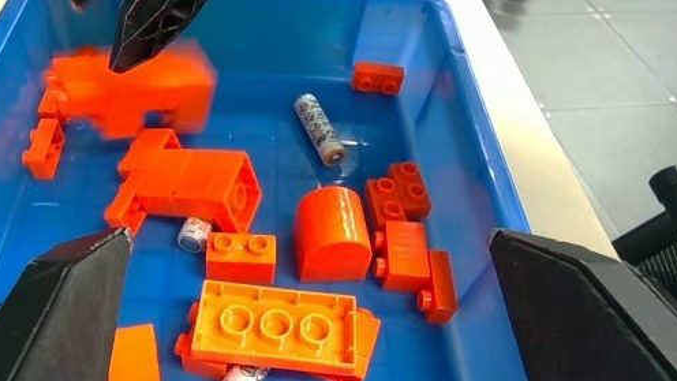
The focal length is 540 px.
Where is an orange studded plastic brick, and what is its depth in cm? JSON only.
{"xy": [247, 324], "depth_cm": 20.7}
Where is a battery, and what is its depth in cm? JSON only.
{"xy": [309, 108], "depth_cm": 29.5}
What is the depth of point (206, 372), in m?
0.207
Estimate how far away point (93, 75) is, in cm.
25.3
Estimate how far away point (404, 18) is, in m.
0.306
